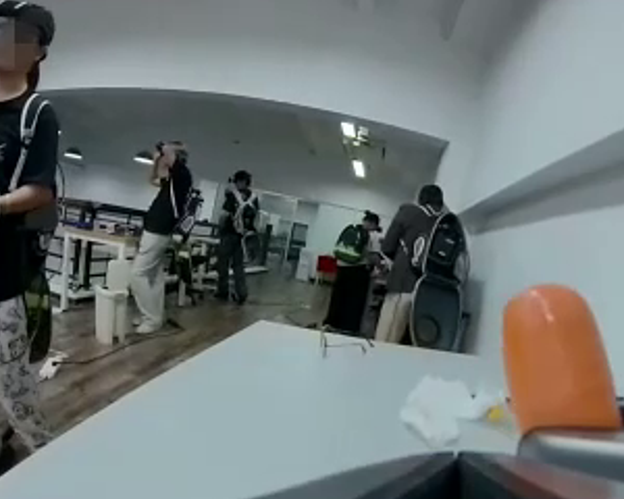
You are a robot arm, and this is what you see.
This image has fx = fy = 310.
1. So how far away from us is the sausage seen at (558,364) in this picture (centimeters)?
Somewhere near 8.4 centimeters.
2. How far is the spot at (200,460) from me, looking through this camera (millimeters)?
Approximately 304 millimeters.
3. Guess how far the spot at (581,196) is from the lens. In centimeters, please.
Maybe 93.5 centimeters.
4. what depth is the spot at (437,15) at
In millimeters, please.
2450 millimeters from the camera.
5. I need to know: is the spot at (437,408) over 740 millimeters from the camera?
no
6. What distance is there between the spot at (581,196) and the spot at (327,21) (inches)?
My estimate is 108.3 inches.
